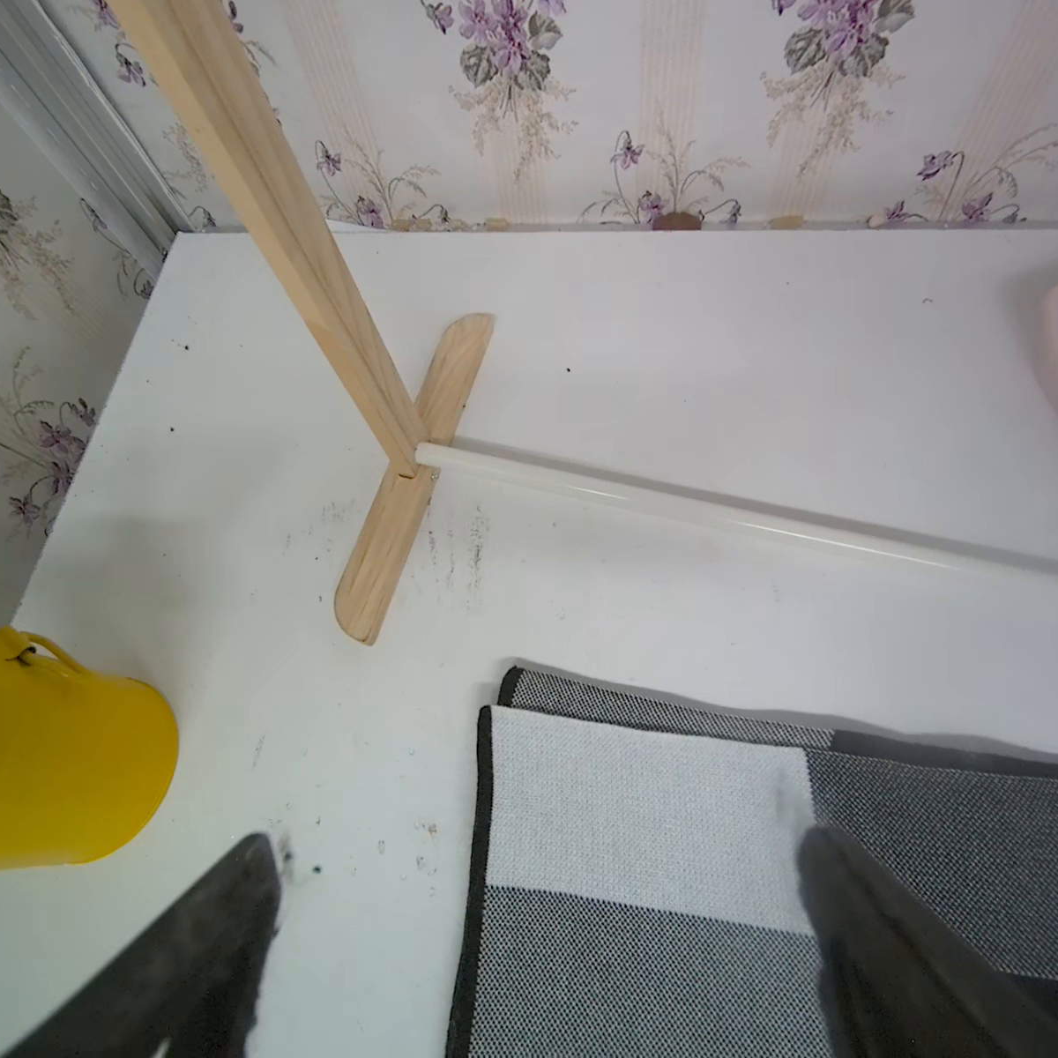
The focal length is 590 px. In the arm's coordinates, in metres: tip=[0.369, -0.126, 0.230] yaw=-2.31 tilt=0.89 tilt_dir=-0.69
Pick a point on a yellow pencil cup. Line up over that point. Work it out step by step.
Yellow pencil cup: at (57, 795)
Going straight down, the gripper lands at: (570, 821)
Gap right in the picture ≈ -0.230 m
Gap up in the picture ≈ 0.011 m
Picture right, in the arm's axes = (cos(yaw), sin(yaw)) = (cos(-2.31), sin(-2.31)) = (-0.674, -0.739)
Picture up, in the arm's axes = (-sin(yaw), cos(yaw)) = (0.739, -0.674)
Move = gap right × picture right + gap up × picture up = -0.230 × (-0.674, -0.739) + 0.011 × (0.739, -0.674) = (0.163, 0.163) m
Target = tip + move = (0.369, -0.126) + (0.163, 0.163) = (0.532, 0.037) m
Distance to move = √(0.163² + 0.163²) = 0.231 m
Lined up before the move (within 0.02 m)? 0.231 ≥ 0.02, so no
